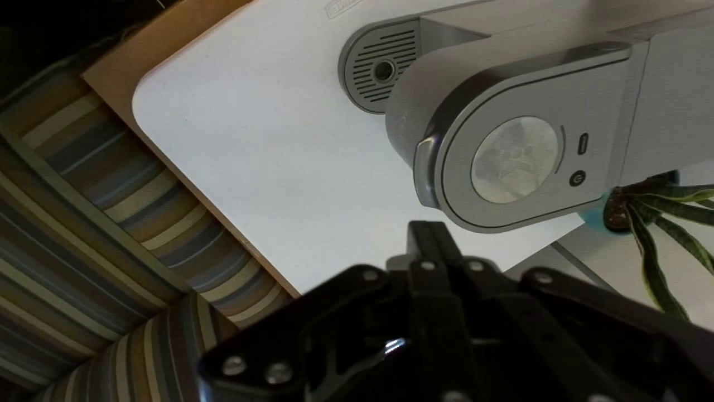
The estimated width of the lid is 0.061 m.
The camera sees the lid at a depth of 0.265 m.
